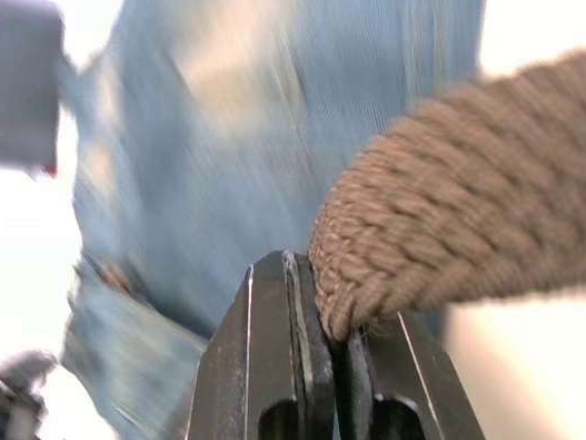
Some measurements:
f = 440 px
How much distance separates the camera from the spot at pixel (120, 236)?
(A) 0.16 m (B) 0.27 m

B

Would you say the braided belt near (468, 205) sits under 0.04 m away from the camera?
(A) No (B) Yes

A

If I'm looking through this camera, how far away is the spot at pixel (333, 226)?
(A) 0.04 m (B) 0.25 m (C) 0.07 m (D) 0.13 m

C

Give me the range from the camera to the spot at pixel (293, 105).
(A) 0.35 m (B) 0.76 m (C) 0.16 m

C

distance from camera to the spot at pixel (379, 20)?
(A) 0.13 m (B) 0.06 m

A

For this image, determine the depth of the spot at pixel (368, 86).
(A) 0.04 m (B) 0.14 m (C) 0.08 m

B

